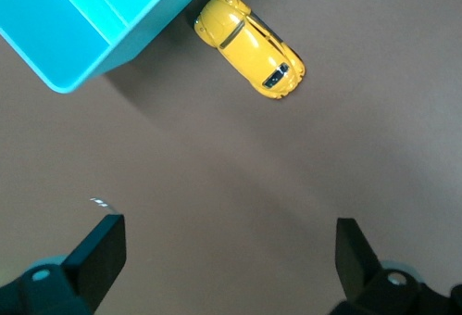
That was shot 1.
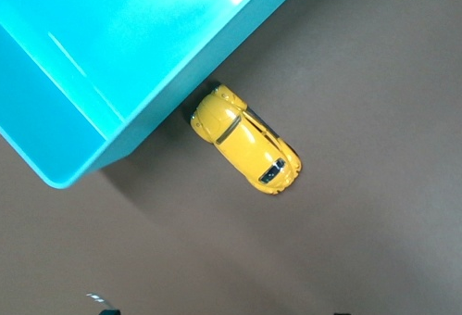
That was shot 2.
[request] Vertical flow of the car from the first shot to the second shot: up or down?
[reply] down
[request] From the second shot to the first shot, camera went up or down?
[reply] down
